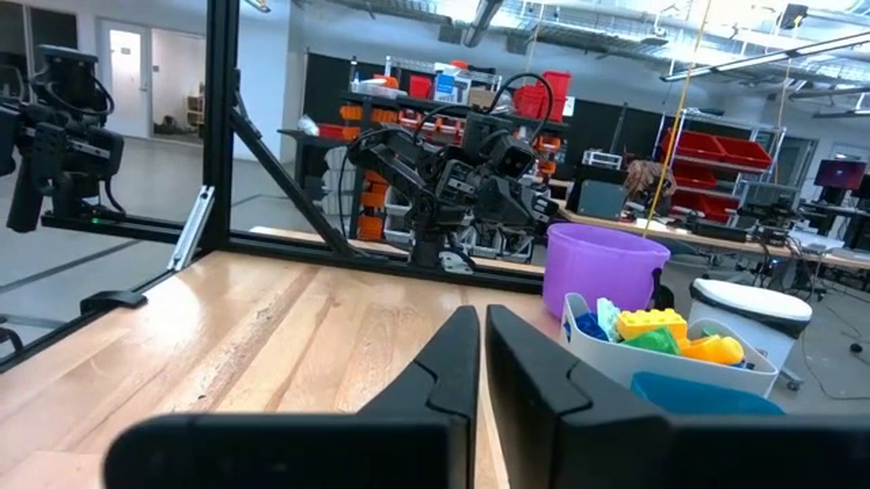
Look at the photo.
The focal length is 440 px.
Prompt: Which way should you move, and how far in each direction, so you point directly at the teal bin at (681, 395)?
A. left by 9 inches, then down by 9 inches
B. right by 9 inches, then up by 9 inches
C. left by 9 inches, then up by 9 inches
D. right by 9 inches, then down by 9 inches
Response: D. right by 9 inches, then down by 9 inches

Prompt: Distance from the jaw tips to the teal bin along the approach axis?
A. 14 inches
B. 9 inches
C. 21 inches
D. 32 inches
Response: B. 9 inches

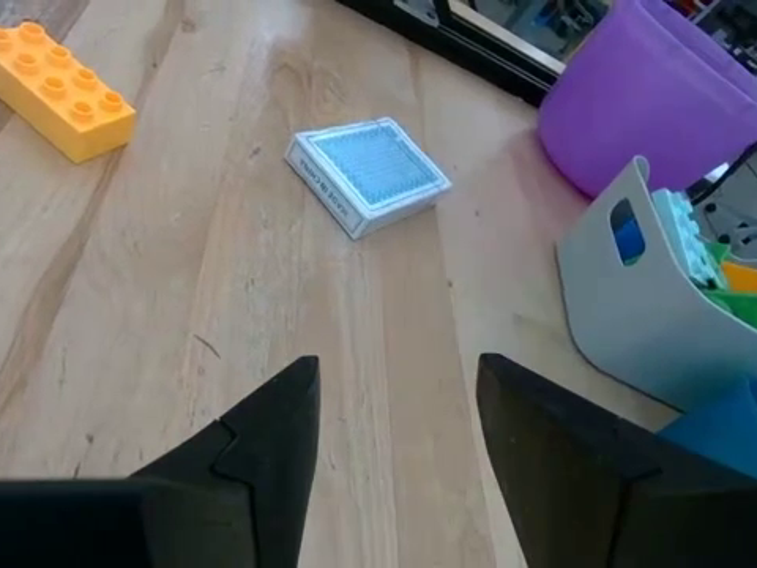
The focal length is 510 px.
Prompt: Which way should you move, and how far in each direction, so you point directly at the orange brick at (32, 71)?
A. right by 6 inches, then down by 3 inches
B. left by 6 inches, then up by 3 inches
C. left by 6 inches, then down by 3 inches
D. right by 6 inches, then up by 3 inches
Response: B. left by 6 inches, then up by 3 inches

Prompt: Distance from the jaw tips to the orange brick at (32, 71) along the approach axis?
A. 5 inches
B. 3 inches
Response: A. 5 inches

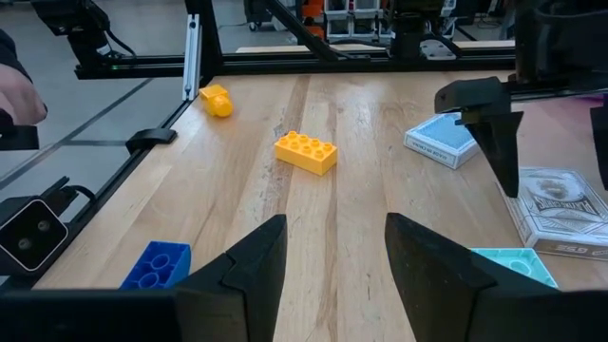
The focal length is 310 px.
Prompt: Distance from the jaw tips to the yellow brick at (309, 153) along the approach axis?
A. 8 inches
B. 18 inches
Response: A. 8 inches

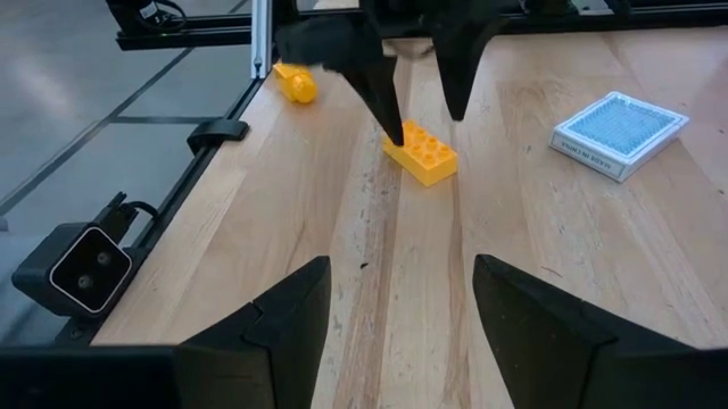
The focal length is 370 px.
Prompt: Distance from the jaw tips to the orange brick at (425, 157) along the approach axis?
A. 4 inches
B. 8 inches
Response: B. 8 inches

